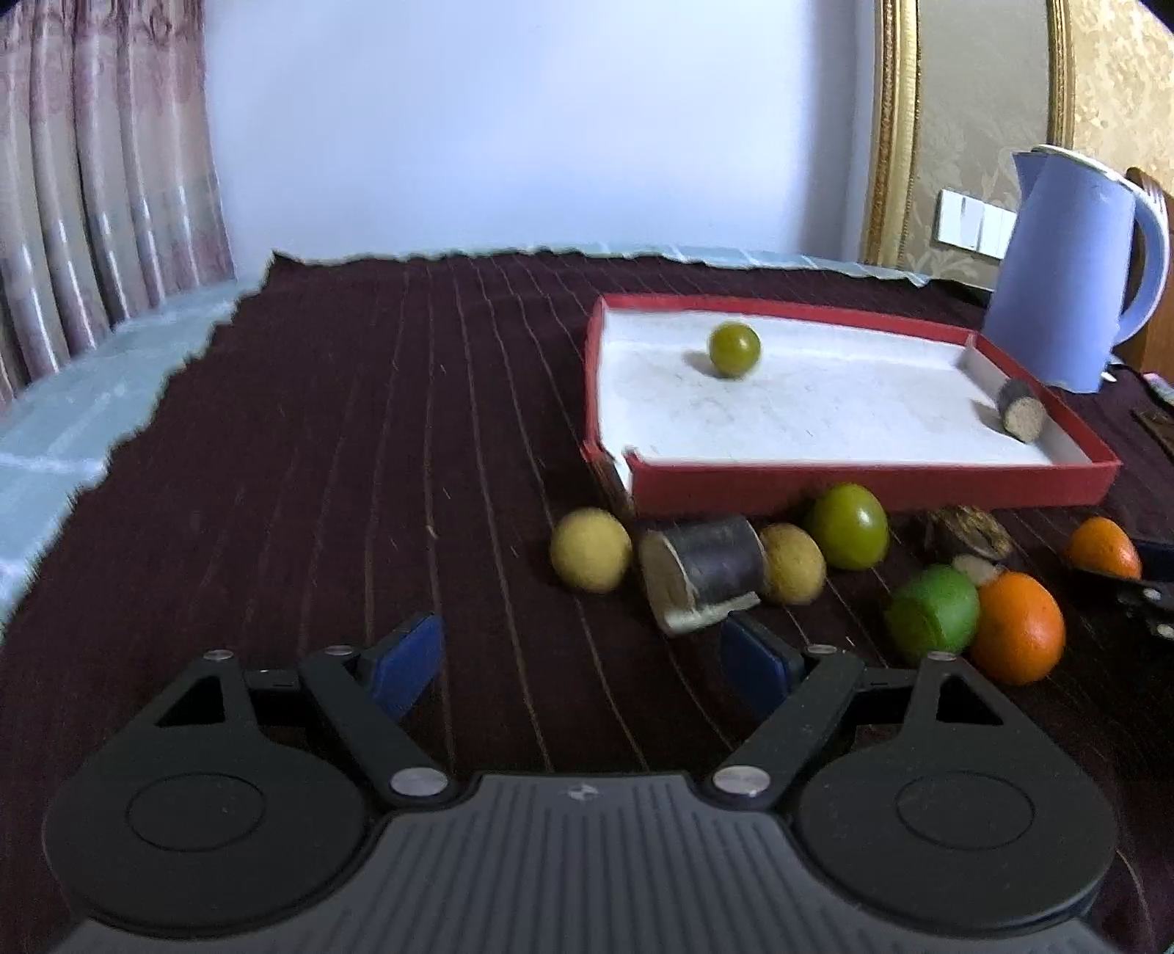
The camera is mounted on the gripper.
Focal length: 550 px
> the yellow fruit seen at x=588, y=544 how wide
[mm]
28 mm
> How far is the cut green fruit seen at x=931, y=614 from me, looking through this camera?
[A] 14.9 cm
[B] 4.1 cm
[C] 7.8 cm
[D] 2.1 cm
[A] 14.9 cm
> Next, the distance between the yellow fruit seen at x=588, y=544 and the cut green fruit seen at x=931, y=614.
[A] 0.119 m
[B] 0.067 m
[A] 0.119 m
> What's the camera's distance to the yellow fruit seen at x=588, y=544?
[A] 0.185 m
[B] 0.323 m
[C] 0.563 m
[A] 0.185 m
